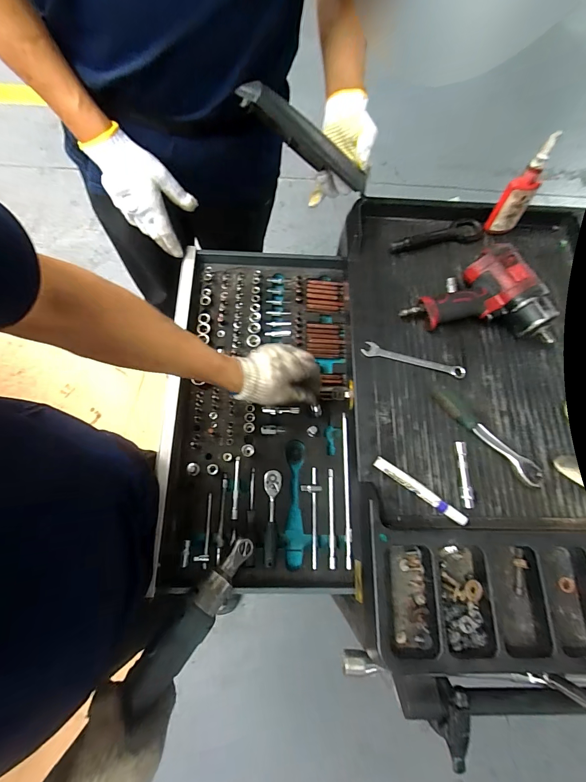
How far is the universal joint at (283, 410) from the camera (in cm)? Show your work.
Edges: (261, 411), (300, 410)
Physical size across the view ≈ 7.0 cm
Apparent size = √((300 − 261)² + (411 − 410)²) = 39 px
Focal length ≈ 350 px
Distance = focal length × physical size ÷ apparent size = 350 × 7.0 ÷ 39 = 62.8 cm
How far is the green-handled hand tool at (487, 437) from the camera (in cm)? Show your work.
Edges: (439, 390), (541, 484)
Physical size across the view ≈ 20.7 cm
Apparent size = √((541 − 439)² + (484 − 390)²) = 139 px
Distance = focal length × physical size ÷ apparent size = 350 × 20.7 ÷ 139 = 52.1 cm
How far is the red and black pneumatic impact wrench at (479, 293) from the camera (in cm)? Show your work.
Edges: (399, 316), (552, 332)
Physical size across the view ≈ 25.1 cm
Apparent size = √((552 − 399)² + (332 − 316)²) = 154 px
Distance = focal length × physical size ÷ apparent size = 350 × 25.1 ÷ 154 = 57.0 cm
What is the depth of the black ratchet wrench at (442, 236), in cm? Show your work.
Edges: (389, 248), (483, 230)
Physical size across the view ≈ 17.5 cm
Apparent size = √((483 − 389)² + (248 − 230)²) = 96 px
Distance = focal length × physical size ÷ apparent size = 350 × 17.5 ÷ 96 = 63.8 cm
